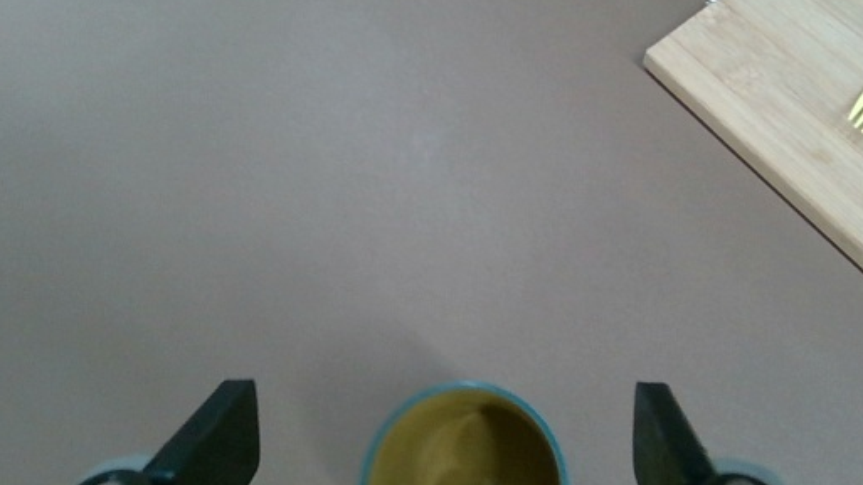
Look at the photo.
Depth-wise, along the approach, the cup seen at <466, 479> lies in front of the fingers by 15.6 centimeters.
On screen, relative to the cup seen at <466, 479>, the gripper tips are higher.
